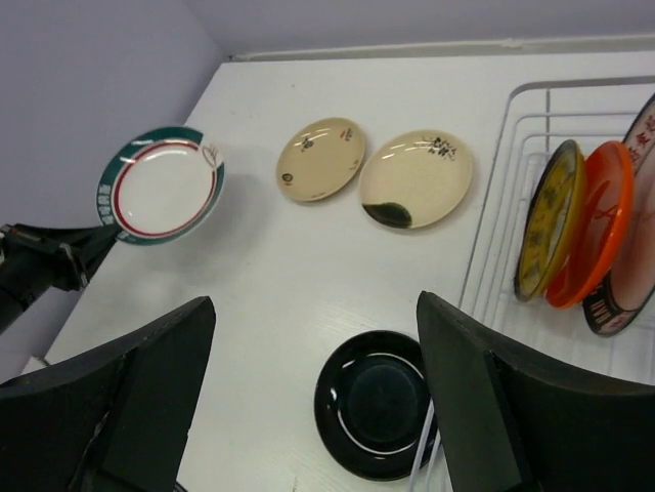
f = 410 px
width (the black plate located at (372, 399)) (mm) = 121
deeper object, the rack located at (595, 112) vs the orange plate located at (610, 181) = rack
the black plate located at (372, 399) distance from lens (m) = 0.436
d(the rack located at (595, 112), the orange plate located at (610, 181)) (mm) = 216
